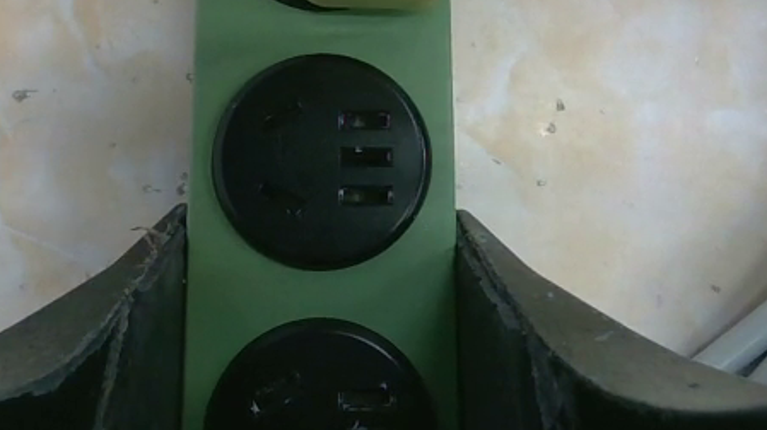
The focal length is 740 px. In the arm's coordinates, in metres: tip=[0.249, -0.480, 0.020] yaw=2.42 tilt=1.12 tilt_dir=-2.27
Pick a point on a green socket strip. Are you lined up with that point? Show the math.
Green socket strip: at (250, 292)
Going straight down, the gripper lands at: (324, 230)
Gap right in the picture ≈ -0.011 m
Gap up in the picture ≈ -0.013 m
Picture right, in the arm's axes = (cos(yaw), sin(yaw)) = (cos(2.42), sin(2.42)) = (-0.751, 0.661)
Picture up, in the arm's axes = (-sin(yaw), cos(yaw)) = (-0.661, -0.751)
Move = gap right * picture right + gap up * picture up = -0.011 * (-0.751, 0.661) + (-0.013) * (-0.661, -0.751) = (0.017, 0.002) m
New position = tip + move = (0.249, -0.480) + (0.017, 0.002) = (0.266, -0.478) m
Distance to move = sqrt(0.017^2 + 0.002^2) = 0.017 m
Lined up (within 0.02 m)? 0.017 < 0.02, so yes
